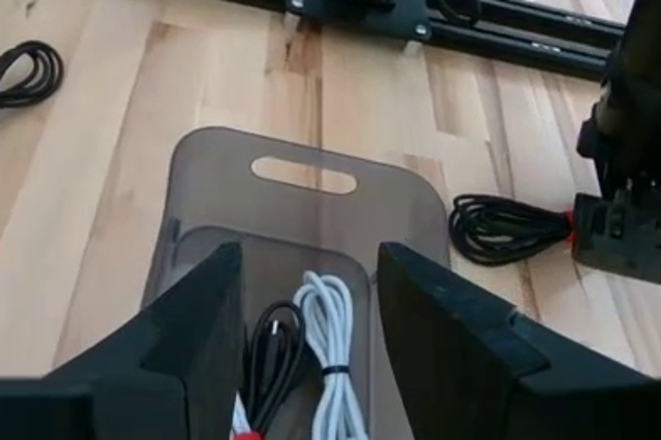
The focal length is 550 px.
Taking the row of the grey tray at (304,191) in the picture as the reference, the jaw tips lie below it.
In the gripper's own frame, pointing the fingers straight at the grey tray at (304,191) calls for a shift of 1.2 cm right and 8.5 cm down.
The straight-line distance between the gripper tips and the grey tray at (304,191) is 25.1 cm.
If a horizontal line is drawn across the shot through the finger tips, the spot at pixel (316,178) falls above it.
